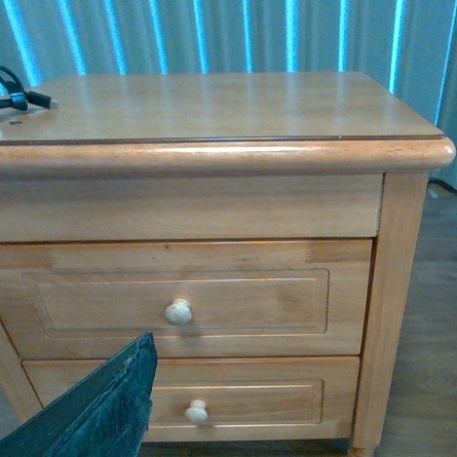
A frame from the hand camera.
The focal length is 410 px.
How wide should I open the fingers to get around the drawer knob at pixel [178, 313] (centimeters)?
It's about 2.4 cm across.
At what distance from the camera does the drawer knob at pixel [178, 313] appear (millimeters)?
Estimated at 386 mm.
